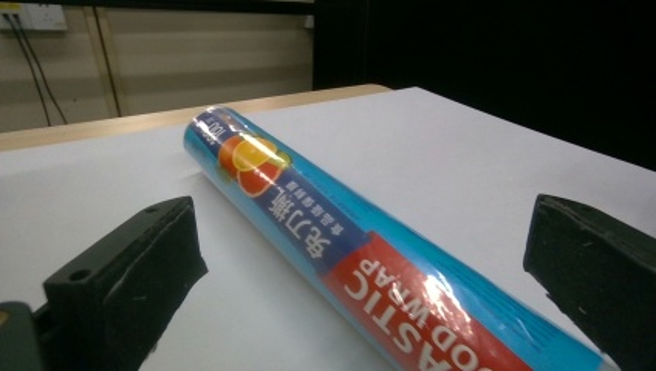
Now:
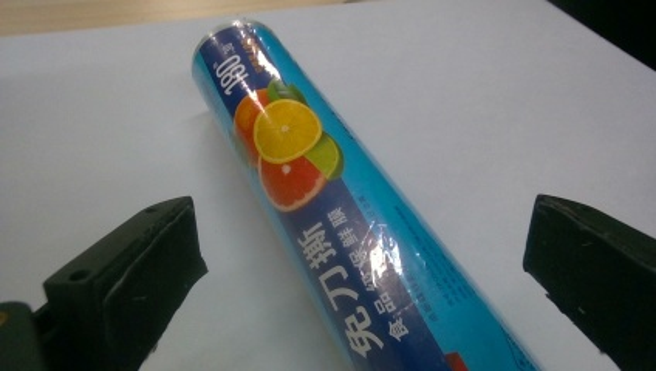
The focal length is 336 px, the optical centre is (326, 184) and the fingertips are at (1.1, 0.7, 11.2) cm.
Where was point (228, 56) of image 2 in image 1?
[210, 124]
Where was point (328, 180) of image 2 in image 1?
[284, 169]
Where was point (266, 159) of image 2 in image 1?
[243, 171]
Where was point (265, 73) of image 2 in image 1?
[236, 128]
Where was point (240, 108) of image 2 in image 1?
[222, 149]
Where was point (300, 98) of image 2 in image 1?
[261, 136]
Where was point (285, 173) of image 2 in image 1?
[256, 173]
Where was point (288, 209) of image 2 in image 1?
[260, 193]
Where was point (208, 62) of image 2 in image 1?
[196, 131]
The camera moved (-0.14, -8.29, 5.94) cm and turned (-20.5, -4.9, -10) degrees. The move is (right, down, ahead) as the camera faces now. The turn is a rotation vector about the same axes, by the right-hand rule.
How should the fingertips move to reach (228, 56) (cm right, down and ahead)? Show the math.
Same point in image 1: (210, 124)
Lens distortion: small
With the camera's turn undone = (210, 124) rotated by (20.5, 4.9, 10) degrees = (251, -31)
Parallax in y = -31 - 56 = -87 px
Pixels from centre = -31 - 184 = -215 px
Depth = (focal length * move down - pixels from centre * move ahead) / parallax = (336 * (-8.29) - (-215) * 5.94) / (-87) = (-2785.44 - (-1277.1)) / (-87) = -1508.34 / (-87) = 17.3 cm
Right of the camera = (x - centre x) * depth / focal length = (228 - 326) * 17.3 / 336 = -5.0 cm
Down from the camera = (y - centre y) * depth / focal length = (56 - 184) * 17.3 / 336 = -6.6 cm
Offset = (right, down, depth) - fingertips = (-5.0, -6.6, 17.3) - (1.1, 0.7, 11.2) = (-6.1, -7.3, 6.1) cm
If I closed now, would that point be between the fingertips? no
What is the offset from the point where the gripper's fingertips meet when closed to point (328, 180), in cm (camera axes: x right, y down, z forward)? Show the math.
Same point in image 1: (284, 169)
Lens distortion: small
With the camera's turn undone = (284, 169) rotated by (20.5, 4.9, 10) degrees = (325, 37)
Parallax in y = 37 - 180 = -143 px
Pixels from centre = 37 - 184 = -147 px
Depth = (focal length * move down - pixels from centre * move ahead) / parallax = (336 * (-8.29) - (-147) * 5.94) / (-143) = (-2785.44 - (-873.18)) / (-143) = -1912.26 / (-143) = 13.4 cm
Right of the camera = (x - centre x) * depth / focal length = (328 - 326) * 13.4 / 336 = 0.1 cm
Down from the camera = (y - centre y) * depth / focal length = (180 - 184) * 13.4 / 336 = -0.2 cm
Offset = (right, down, depth) - fingertips = (0.1, -0.2, 13.4) - (1.1, 0.7, 11.2) = (-1.0, -0.9, 2.2) cm
If I closed now, would that point be between the fingertips? no
